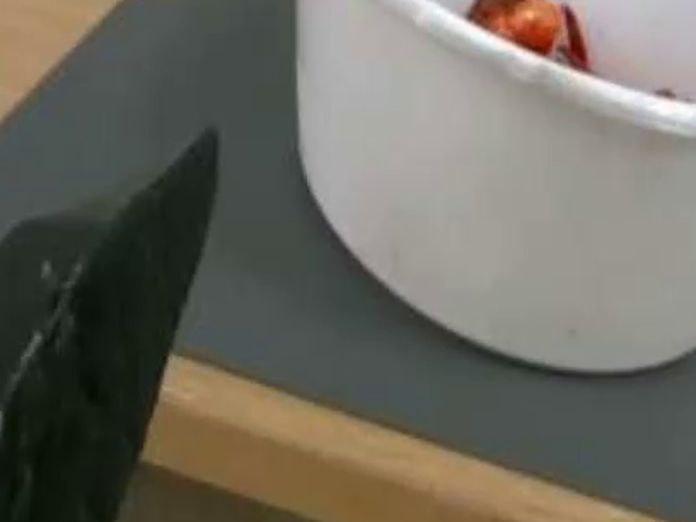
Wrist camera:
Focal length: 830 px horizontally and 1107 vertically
Q1. Depth of the bowl at (558, 75) from the viewer?
A1. About 22.1 centimeters

Q2. Distance of pixel (391, 282) from the lens?
A2. About 30.0 centimeters

Q3. What's the depth to pixel (108, 446)?
A3. About 10.4 centimeters

Q4. Camera distance of pixel (106, 299)?
A4. About 10.2 centimeters

